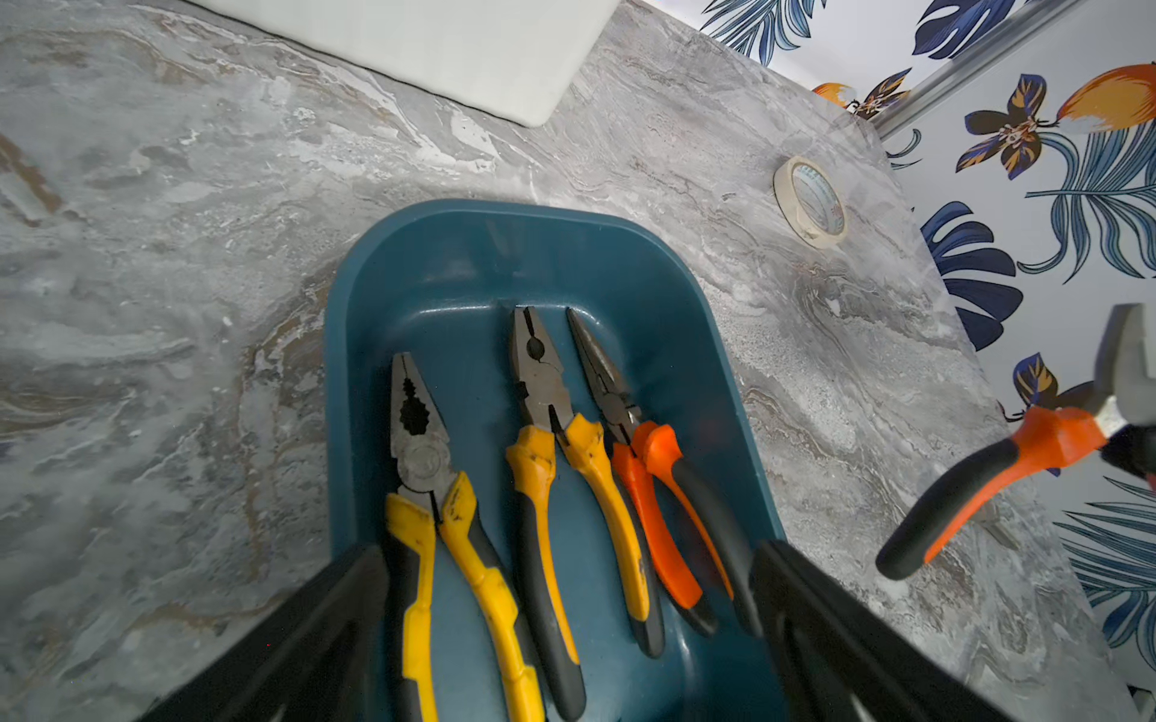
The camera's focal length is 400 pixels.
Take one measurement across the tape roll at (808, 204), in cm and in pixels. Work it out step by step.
Actual size ~ 9.2 cm
Edges: (787, 160), (833, 245)
Size in pixels = sqrt((833 - 787)**2 + (245 - 160)**2) = 97 px
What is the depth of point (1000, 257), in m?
0.54
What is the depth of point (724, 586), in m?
0.18
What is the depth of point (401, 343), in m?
0.18
